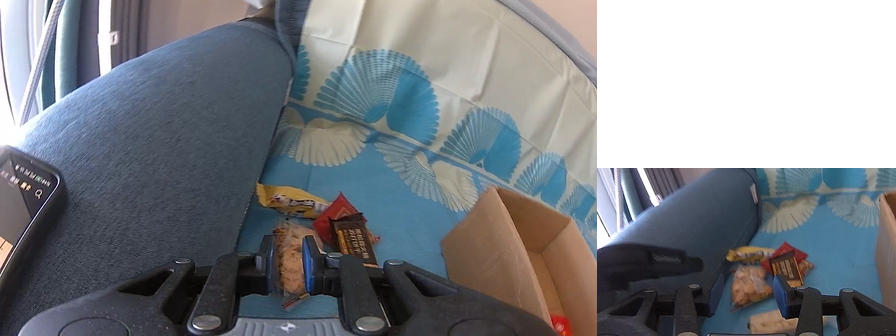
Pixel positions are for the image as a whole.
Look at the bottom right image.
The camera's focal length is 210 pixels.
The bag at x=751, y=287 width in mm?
66

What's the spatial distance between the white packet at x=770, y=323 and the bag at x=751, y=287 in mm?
79

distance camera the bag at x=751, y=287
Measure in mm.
329

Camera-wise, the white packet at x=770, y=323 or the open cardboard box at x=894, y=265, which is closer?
open cardboard box

